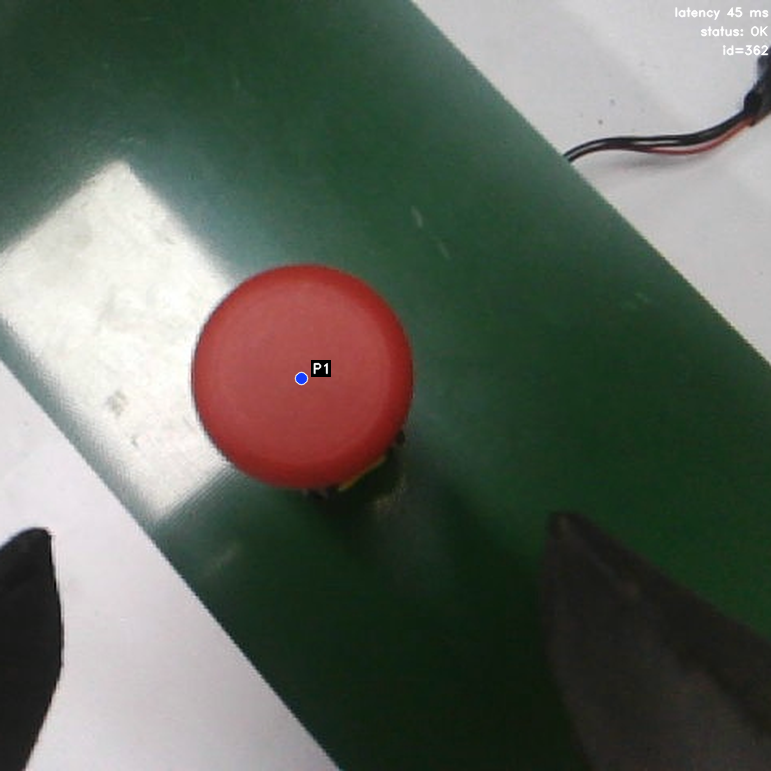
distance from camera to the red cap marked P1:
9.9 centimetres
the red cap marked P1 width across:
2.8 centimetres
